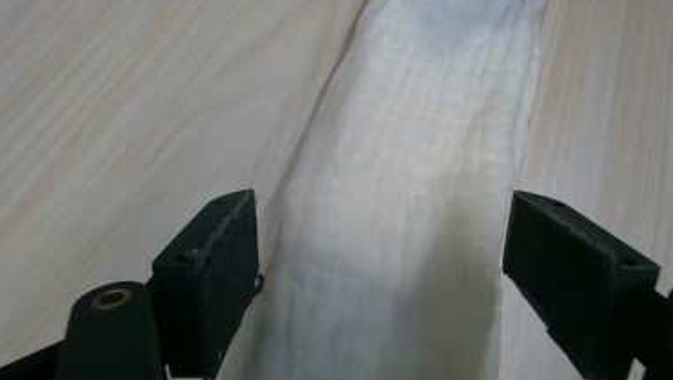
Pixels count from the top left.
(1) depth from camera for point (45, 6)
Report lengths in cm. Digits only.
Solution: 16.3
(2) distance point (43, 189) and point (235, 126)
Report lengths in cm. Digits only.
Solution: 6.6
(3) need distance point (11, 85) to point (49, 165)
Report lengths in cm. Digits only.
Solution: 3.9
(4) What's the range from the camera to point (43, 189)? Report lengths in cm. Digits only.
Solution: 13.2
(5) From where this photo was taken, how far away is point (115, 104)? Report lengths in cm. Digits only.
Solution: 14.6
